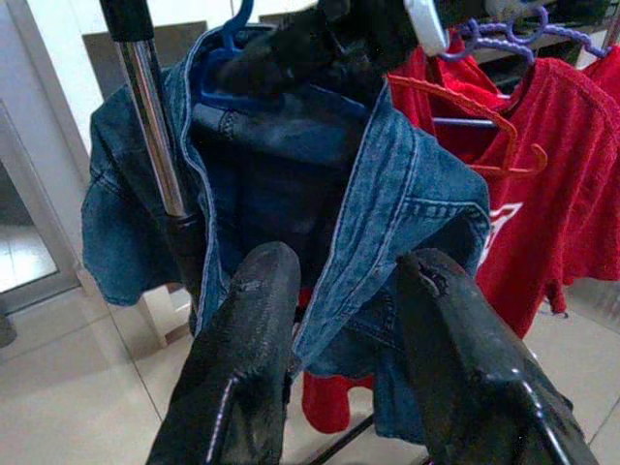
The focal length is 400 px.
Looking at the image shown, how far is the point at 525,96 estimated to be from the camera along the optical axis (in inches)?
16.08

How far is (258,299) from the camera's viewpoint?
7.3 cm

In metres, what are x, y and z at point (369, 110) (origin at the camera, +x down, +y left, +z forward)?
(-0.082, -0.038, 0.266)

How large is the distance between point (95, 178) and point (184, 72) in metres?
0.149

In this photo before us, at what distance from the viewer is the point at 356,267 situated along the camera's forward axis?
253mm

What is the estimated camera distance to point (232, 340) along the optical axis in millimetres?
64

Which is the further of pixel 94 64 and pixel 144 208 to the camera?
pixel 94 64

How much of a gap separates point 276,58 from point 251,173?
3.72 inches

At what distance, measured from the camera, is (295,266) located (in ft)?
0.307

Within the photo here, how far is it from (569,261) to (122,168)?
52.4cm

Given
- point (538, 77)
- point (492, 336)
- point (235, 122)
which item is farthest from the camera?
point (538, 77)

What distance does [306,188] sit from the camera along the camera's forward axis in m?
0.302

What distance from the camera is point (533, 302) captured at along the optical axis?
1.662ft

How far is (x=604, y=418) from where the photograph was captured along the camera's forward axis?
878mm

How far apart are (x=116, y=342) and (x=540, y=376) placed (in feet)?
4.020

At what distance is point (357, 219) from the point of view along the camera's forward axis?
0.244m

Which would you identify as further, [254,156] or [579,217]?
[579,217]

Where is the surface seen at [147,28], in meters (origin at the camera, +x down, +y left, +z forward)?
(-0.117, 0.095, 0.223)

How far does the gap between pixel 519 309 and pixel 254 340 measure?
54.9 centimetres

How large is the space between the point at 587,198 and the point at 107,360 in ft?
3.691

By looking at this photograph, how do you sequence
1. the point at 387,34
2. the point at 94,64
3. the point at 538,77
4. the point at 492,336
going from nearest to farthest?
the point at 492,336
the point at 387,34
the point at 538,77
the point at 94,64

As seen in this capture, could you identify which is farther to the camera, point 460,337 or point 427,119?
point 427,119

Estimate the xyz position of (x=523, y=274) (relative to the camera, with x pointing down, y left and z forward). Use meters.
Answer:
(0.054, -0.269, 0.502)
